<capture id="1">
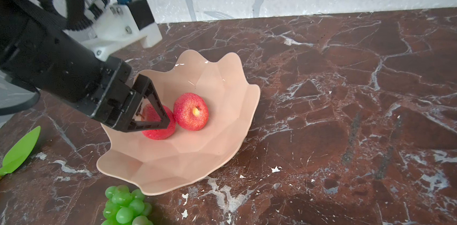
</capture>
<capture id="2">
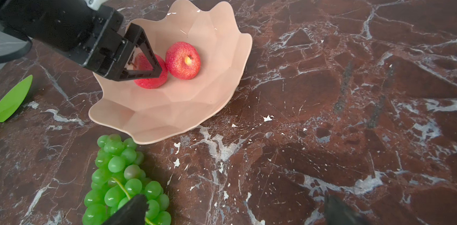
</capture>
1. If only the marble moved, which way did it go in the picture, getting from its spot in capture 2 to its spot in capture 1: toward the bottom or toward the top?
toward the bottom
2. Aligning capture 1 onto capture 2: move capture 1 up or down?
up
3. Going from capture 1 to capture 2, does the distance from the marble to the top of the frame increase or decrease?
decrease
